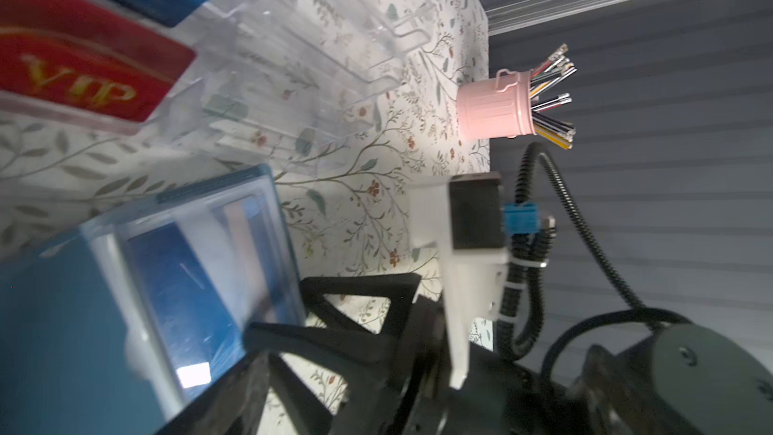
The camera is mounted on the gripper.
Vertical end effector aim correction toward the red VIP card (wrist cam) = Up
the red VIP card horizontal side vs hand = Left
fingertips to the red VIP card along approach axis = 5 centimetres
